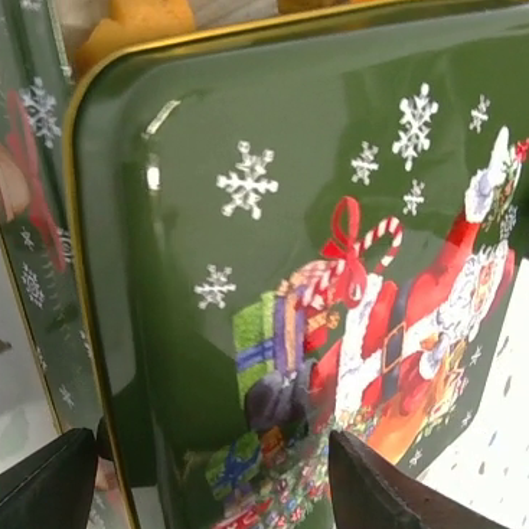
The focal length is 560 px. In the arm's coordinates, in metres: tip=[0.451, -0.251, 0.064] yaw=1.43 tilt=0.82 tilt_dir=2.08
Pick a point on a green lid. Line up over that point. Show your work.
Green lid: pixel (349, 284)
Going straight down, the gripper lands at: (210, 439)
Offset right in the image ≈ 0.023 m
Offset up in the image ≈ 0.043 m
Image right, in the arm's axes = (cos(yaw), sin(yaw)) = (cos(1.43), sin(1.43)) = (0.140, 0.990)
Image up, in the arm's axes = (-sin(yaw), cos(yaw)) = (-0.990, 0.140)
Move = offset right · image right + offset up · image up = 0.023 · (0.140, 0.990) + 0.043 · (-0.990, 0.140) = (-0.039, 0.029) m
Goal = tip + move = (0.451, -0.251) + (-0.039, 0.029) = (0.412, -0.222) m
Distance to move = √((-0.039)² + 0.029²) = 0.049 m
Lined up before the move (within 0.02 m)? 0.049 ≥ 0.02, so no
